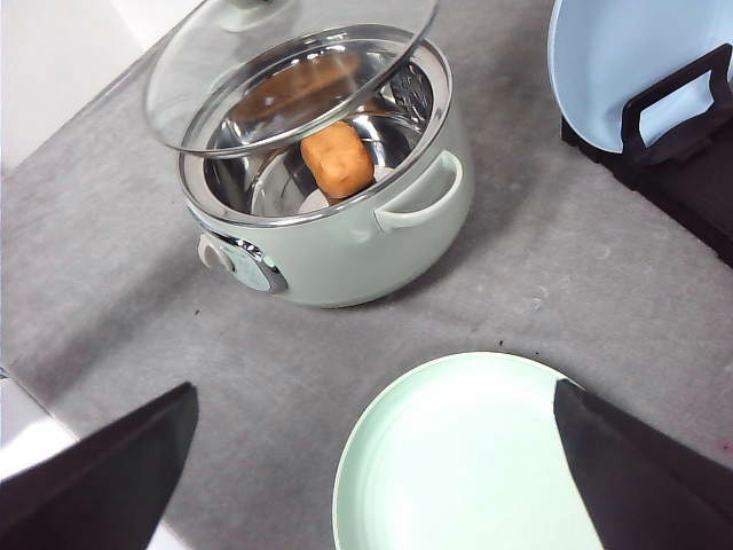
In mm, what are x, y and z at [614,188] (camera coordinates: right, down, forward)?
(212, -76, 464)

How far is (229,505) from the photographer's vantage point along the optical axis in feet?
1.307

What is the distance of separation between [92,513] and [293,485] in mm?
343

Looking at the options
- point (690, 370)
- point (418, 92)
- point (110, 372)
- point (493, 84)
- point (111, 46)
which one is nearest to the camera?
point (690, 370)

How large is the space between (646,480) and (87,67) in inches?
63.65

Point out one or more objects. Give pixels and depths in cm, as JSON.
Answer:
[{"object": "pale mint-green shallow plate", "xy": [458, 470], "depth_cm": 36.2}, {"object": "side handle", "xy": [420, 195], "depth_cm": 37.6}, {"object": "rounded orange-brown potato", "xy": [338, 158], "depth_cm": 44.3}]

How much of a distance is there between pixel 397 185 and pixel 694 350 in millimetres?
241

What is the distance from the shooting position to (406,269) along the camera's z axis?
0.422m

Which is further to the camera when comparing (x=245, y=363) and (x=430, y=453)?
(x=245, y=363)

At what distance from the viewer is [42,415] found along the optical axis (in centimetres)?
49.8

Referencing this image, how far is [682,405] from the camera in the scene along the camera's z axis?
1.157 ft

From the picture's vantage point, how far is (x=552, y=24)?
15.45 inches

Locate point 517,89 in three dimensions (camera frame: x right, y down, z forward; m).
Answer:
(0.154, -0.201, 0.571)

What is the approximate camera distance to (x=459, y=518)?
34.6 centimetres

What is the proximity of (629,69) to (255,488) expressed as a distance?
459 mm

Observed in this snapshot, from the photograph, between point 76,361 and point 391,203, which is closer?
point 391,203

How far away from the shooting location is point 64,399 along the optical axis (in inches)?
19.74

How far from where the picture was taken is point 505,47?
617mm
